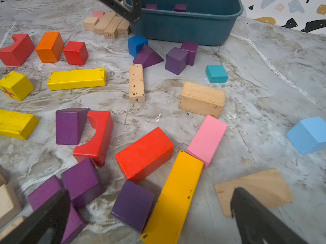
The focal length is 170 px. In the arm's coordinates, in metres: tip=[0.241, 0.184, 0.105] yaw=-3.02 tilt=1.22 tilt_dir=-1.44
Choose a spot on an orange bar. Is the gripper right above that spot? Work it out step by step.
Orange bar: at (174, 198)
Spot straight below the gripper: (153, 224)
Error right in the image ≈ 0.021 m
Error up in the image ≈ 0.020 m
Image right, in the arm's axes = (cos(yaw), sin(yaw)) = (cos(-3.02), sin(-3.02)) = (-0.993, -0.121)
Image up, in the arm's axes = (-sin(yaw), cos(yaw)) = (0.121, -0.993)
Move = error right × image right + error up × image up = 0.021 × (-0.993, -0.121) + 0.020 × (0.121, -0.993) = (-0.018, -0.022) m
New position = tip + move = (0.241, 0.184) + (-0.018, -0.022) = (0.223, 0.162) m
Distance to move = √((-0.018)² + (-0.022)²) = 0.028 m
Lined up (within 0.02 m)? 0.028 ≥ 0.02, so no
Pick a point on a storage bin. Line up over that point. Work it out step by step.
Storage bin: at (185, 25)
Spot straight below the gripper: (153, 224)
Error right in the image ≈ 0.059 m
Error up in the image ≈ 0.287 m
Image right, in the arm's axes = (cos(yaw), sin(yaw)) = (cos(-3.02), sin(-3.02)) = (-0.993, -0.121)
Image up, in the arm's axes = (-sin(yaw), cos(yaw)) = (0.121, -0.993)
Move = error right × image right + error up × image up = 0.059 × (-0.993, -0.121) + 0.287 × (0.121, -0.993) = (-0.024, -0.292) m
New position = tip + move = (0.241, 0.184) + (-0.024, -0.292) = (0.217, -0.108) m
Distance to move = √((-0.024)² + (-0.292)²) = 0.293 m
Lined up before the move (within 0.02 m)? 0.293 ≥ 0.02, so no
